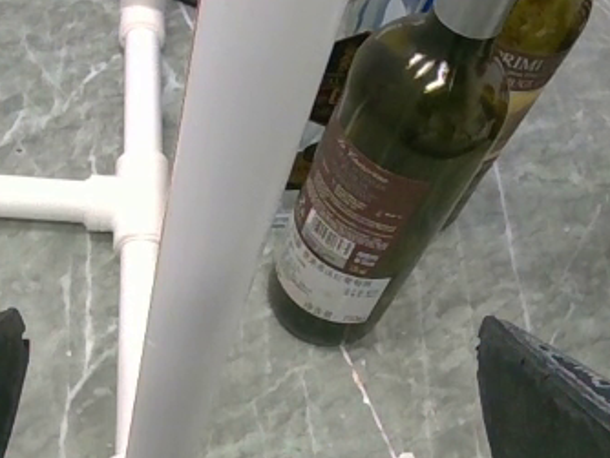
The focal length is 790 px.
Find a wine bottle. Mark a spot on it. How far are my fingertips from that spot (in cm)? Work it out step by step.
Where the fingertips would meet: at (248, 333), depth ≈ 14.9 cm
Wine bottle: at (415, 124), depth ≈ 33.1 cm
Forward = object depth - fingertip depth = 33.1 - 14.9 = 18.2 cm
Right of the fingertips ≈ 6.2 cm
Down from the fingertips ≈ -6.6 cm
Distance = sqrt(forward^2 + right^2 + down^2) = sqrt(18.2^2 + 6.2^2 + (-6.6)^2) = 20.3 cm
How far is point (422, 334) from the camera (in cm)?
49.7
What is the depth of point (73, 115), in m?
0.536
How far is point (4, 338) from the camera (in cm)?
13.8
